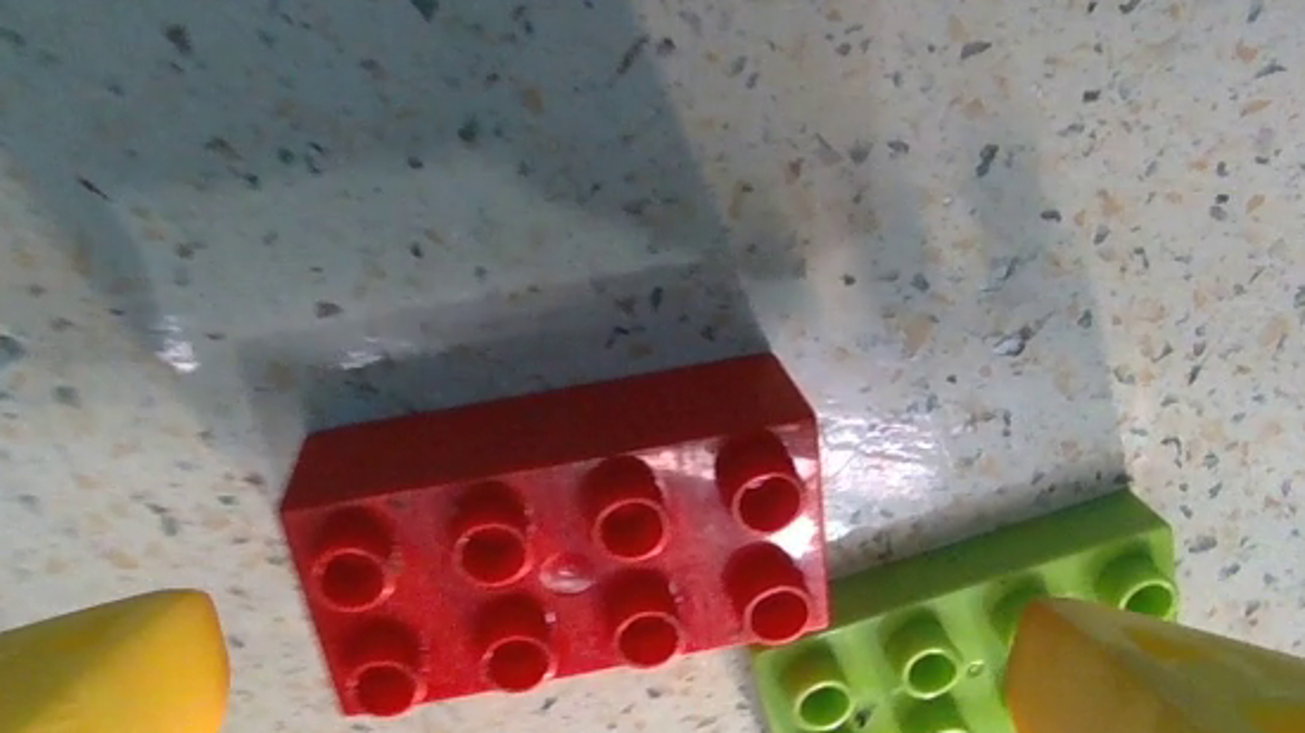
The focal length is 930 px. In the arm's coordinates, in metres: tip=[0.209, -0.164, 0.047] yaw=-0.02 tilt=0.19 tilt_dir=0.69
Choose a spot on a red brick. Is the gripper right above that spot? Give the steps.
Red brick: at (551, 534)
Going straight down, the gripper lands at: (593, 552)
Offset right in the image ≈ -0.004 m
Offset up in the image ≈ 0.001 m
Image right, in the arm's axes = (cos(yaw), sin(yaw)) = (cos(-0.02), sin(-0.02)) = (1.000, -0.020)
Image up, in the arm's axes = (-sin(yaw), cos(yaw)) = (0.020, 1.000)
Move = offset right × image right + offset up × image up = -0.004 × (1.000, -0.020) + 0.001 × (0.020, 1.000) = (-0.004, 0.001) m
Target = tip + move = (0.209, -0.164) + (-0.004, 0.001) = (0.205, -0.163) m
Distance to move = √((-0.004)² + 0.001²) = 0.004 m
Lined up (within 0.02 m)? 0.004 < 0.02, so yes
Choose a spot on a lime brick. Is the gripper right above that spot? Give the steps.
Lime brick: at (976, 639)
Going straight down, the gripper lands at: (593, 552)
Offset right in the image ≈ 0.058 m
Offset up in the image ≈ -0.027 m
Image right, in the arm's axes = (cos(yaw), sin(yaw)) = (cos(-0.02), sin(-0.02)) = (1.000, -0.020)
Image up, in the arm's axes = (-sin(yaw), cos(yaw)) = (0.020, 1.000)
Move = offset right × image right + offset up × image up = 0.058 × (1.000, -0.020) + (-0.027) × (0.020, 1.000) = (0.057, -0.028) m
Target = tip + move = (0.209, -0.164) + (0.057, -0.028) = (0.266, -0.192) m
Distance to move = √(0.057² + (-0.028)²) = 0.064 m
Lined up (within 0.02 m)? 0.064 ≥ 0.02, so no
